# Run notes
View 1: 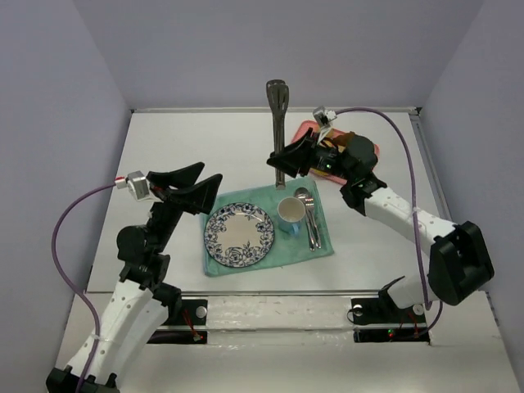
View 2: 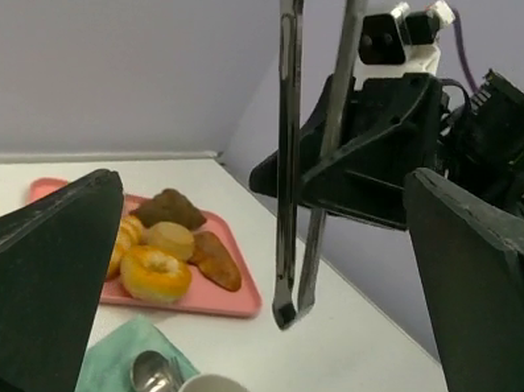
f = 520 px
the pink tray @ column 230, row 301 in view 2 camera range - 69cm.
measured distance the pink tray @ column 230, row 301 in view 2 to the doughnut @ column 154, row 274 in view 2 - 14cm.
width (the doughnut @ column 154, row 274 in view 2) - 8cm.
